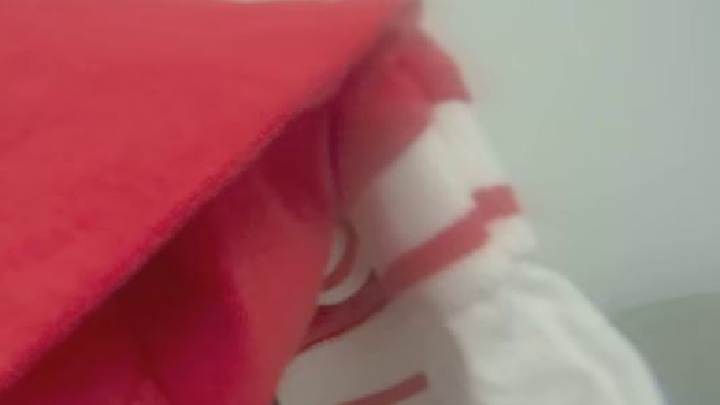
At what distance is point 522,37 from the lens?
1.817ft

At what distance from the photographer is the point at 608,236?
620mm

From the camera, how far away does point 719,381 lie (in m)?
0.42

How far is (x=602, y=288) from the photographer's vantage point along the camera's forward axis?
0.64 meters

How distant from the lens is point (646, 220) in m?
0.61

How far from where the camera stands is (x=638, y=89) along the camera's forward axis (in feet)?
1.86

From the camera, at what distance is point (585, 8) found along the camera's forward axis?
21.45 inches

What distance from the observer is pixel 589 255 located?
2.058 ft
